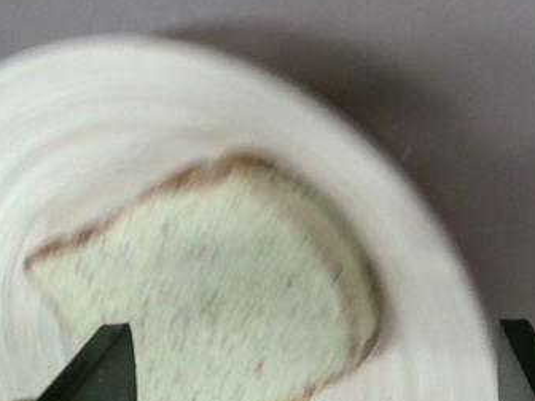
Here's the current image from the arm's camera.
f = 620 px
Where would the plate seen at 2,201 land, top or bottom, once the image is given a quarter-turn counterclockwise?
bottom
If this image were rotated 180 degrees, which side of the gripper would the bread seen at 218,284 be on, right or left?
right
